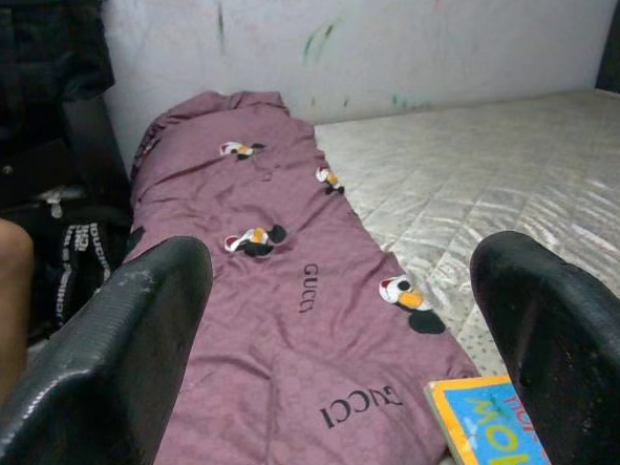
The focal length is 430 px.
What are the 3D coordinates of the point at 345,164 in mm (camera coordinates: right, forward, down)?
(99, 1182, -188)

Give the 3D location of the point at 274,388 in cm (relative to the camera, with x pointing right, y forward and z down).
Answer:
(-3.9, 47.1, 17.2)

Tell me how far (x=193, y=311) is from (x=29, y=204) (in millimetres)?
1197

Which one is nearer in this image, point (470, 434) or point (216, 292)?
point (470, 434)

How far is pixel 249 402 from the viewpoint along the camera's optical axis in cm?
49.2

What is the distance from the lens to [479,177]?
1.048m

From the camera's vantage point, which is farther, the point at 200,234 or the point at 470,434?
the point at 200,234

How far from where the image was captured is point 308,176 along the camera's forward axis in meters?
1.027

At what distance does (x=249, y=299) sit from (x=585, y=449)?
2.051ft

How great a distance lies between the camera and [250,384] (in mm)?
512

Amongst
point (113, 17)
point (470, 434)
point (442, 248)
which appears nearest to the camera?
point (470, 434)

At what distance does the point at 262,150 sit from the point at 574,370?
1192 millimetres

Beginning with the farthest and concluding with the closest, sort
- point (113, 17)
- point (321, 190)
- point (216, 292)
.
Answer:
point (113, 17), point (321, 190), point (216, 292)

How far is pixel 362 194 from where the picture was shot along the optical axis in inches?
40.15

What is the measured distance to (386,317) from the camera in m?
0.614

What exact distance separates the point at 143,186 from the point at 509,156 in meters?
0.979

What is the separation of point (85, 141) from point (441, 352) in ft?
3.312

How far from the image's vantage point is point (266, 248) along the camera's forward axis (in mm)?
777

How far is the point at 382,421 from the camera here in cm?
42.2

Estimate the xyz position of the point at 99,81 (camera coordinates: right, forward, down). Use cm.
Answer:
(-50.6, 103.2, -36.3)

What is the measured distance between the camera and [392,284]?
2.211ft

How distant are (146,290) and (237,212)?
2.818ft

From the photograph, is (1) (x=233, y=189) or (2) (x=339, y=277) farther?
(1) (x=233, y=189)
